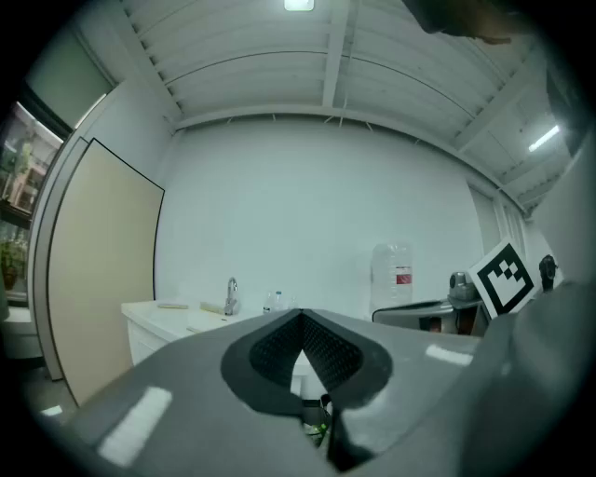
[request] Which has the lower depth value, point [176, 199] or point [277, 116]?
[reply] Point [176, 199]
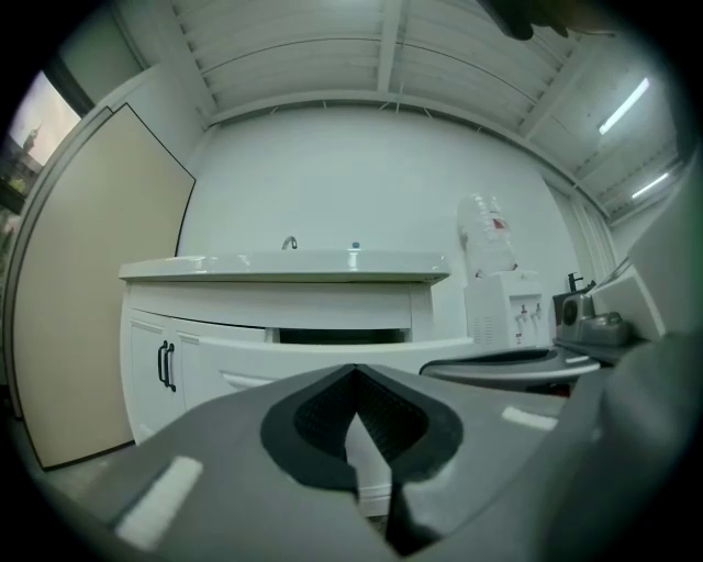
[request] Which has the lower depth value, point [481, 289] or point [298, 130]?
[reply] Point [481, 289]
